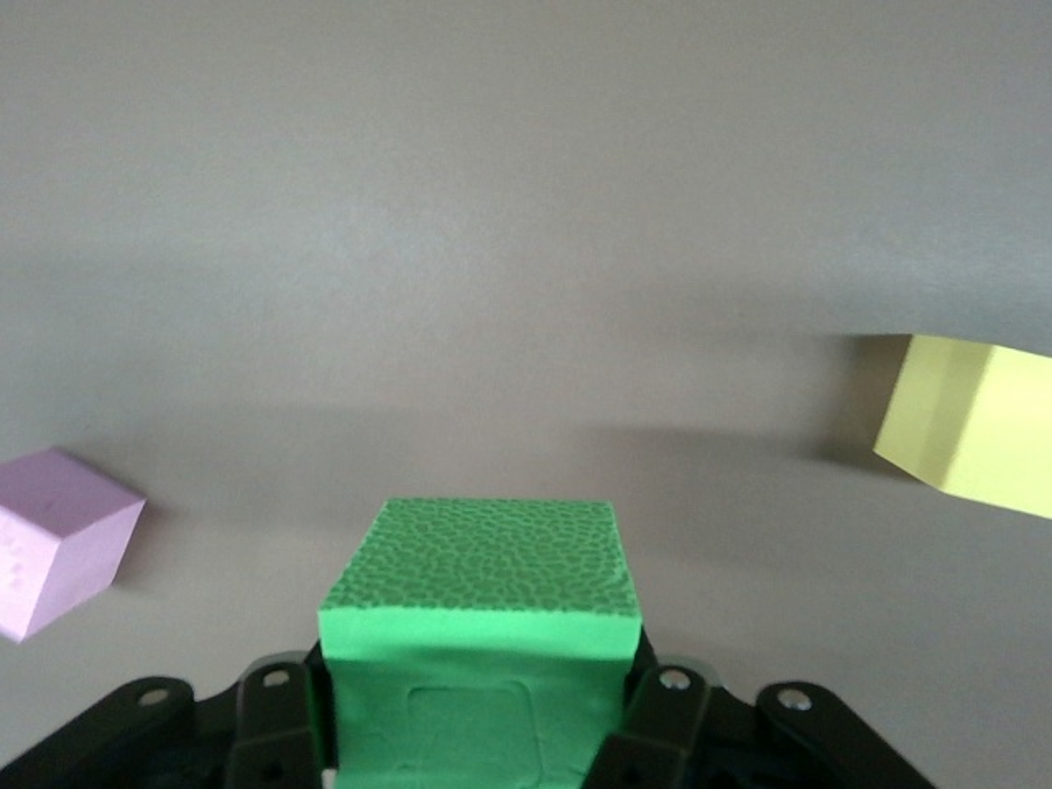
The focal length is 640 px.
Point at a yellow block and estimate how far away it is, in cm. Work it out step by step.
Pixel: (965, 426)
Endpoints: (960, 495), (996, 346)
Apparent span = sqrt((996 - 960)^2 + (495 - 346)^2) = 153 px
Physical span: about 5.9 cm
Depth = focal length * physical span / apparent span = 640 * 5.9 / 153 = 24.7 cm
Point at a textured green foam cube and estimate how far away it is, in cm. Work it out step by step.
Pixel: (480, 620)
Endpoints: (322, 644), (636, 644)
Apparent span = 636 - 322 = 314 px
Physical span: about 6.1 cm
Depth = focal length * physical span / apparent span = 640 * 6.1 / 314 = 12.4 cm
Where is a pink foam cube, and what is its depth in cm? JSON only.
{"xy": [68, 518], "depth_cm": 31.4}
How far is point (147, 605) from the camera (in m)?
0.368
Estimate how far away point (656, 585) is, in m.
0.335
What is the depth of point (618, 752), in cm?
8.8
